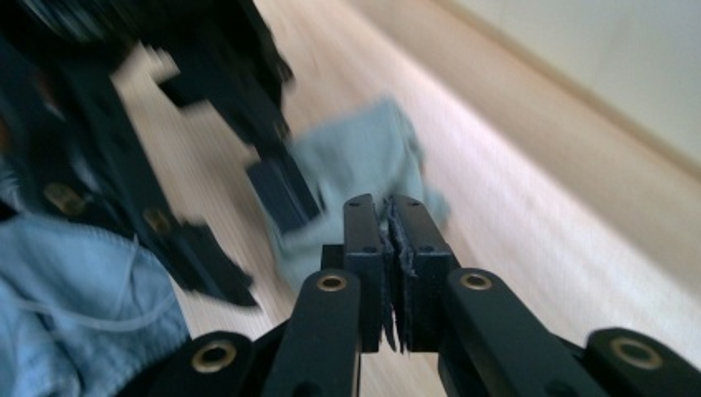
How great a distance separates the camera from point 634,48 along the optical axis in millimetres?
139

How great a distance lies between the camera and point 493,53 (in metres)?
0.203

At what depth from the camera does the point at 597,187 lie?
6.21 inches

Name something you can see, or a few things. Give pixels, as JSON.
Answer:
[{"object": "cloth", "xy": [364, 166]}]

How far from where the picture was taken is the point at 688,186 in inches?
5.93

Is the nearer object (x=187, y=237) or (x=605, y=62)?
(x=187, y=237)

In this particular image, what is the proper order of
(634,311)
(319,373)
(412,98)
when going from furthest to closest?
(412,98) > (634,311) > (319,373)

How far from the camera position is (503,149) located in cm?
17.5

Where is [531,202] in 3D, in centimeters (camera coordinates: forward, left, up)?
(16.1, -8.2, -0.2)

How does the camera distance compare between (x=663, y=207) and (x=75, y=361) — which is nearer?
(x=663, y=207)

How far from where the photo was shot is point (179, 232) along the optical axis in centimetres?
11.1

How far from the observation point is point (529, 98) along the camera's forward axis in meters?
0.185

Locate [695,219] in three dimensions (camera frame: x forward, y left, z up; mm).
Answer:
(144, -140, -9)

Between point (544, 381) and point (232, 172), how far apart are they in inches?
7.32

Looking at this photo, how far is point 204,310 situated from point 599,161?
0.640 ft

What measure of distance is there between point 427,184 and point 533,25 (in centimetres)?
9.4

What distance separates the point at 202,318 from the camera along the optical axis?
0.166m
